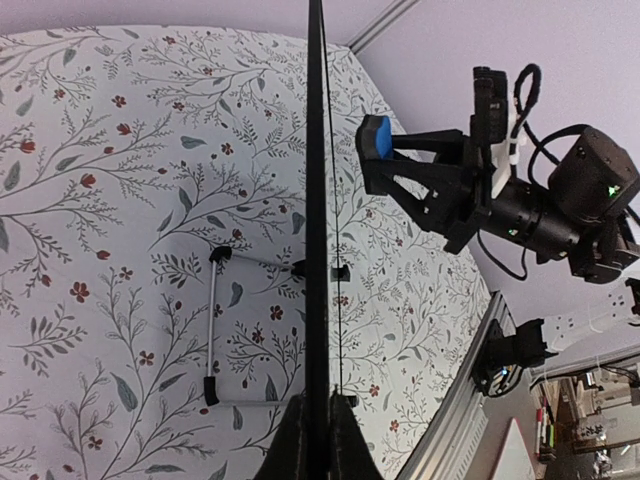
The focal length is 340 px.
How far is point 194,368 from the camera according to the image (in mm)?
273

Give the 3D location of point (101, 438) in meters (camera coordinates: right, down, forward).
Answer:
(-0.168, 0.159, 0.197)

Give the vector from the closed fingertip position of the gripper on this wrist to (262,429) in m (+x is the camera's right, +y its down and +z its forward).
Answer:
(-0.052, 0.134, 0.195)

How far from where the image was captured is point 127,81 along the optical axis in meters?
0.33

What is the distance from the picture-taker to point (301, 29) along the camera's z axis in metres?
0.61

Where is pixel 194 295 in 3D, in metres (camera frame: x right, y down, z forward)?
(-0.114, 0.056, 0.302)

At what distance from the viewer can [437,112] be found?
73.2cm

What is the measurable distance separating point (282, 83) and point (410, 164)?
1.136 feet

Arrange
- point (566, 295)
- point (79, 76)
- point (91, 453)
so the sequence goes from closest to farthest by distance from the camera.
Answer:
1. point (91, 453)
2. point (79, 76)
3. point (566, 295)

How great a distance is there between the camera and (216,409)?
0.27 meters

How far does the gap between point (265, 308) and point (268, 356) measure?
5.0 centimetres

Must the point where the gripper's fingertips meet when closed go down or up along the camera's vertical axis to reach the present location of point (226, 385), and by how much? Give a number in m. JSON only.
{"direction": "down", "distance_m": 0.086}

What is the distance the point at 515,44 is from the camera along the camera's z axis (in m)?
0.56

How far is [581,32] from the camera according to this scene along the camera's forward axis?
460 mm

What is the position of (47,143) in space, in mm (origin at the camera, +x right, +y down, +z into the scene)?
(-257, -88, 247)

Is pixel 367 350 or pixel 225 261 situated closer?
pixel 225 261

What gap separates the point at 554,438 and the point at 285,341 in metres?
0.99

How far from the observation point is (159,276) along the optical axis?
0.28 m

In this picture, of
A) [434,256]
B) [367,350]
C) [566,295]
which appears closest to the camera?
[367,350]

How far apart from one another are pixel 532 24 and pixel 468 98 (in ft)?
0.76

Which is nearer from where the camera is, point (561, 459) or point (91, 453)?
point (91, 453)

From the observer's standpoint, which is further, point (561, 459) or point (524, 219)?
point (561, 459)

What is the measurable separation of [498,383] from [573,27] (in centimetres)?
75.6

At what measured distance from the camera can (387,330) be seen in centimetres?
45.2

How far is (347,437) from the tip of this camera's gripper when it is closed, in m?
0.03

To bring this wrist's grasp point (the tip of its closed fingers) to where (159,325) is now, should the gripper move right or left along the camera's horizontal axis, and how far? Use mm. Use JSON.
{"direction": "left", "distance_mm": 137}

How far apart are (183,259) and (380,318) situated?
0.900ft
